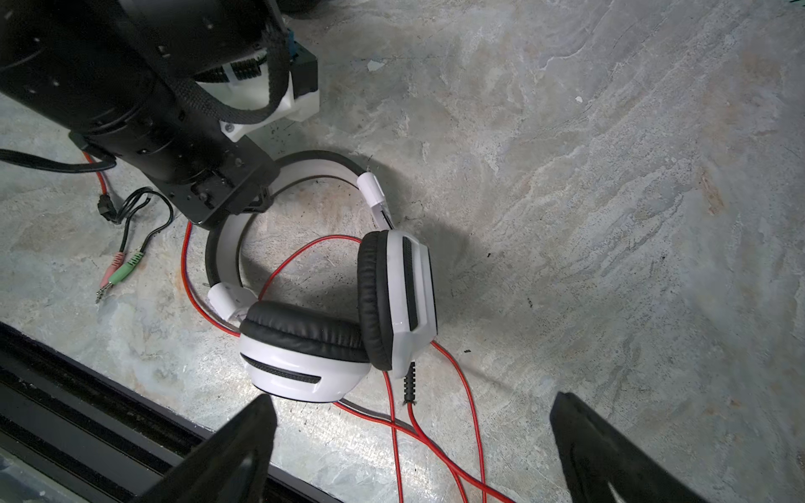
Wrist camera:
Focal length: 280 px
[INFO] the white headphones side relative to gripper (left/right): left
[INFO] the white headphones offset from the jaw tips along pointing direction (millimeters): 76
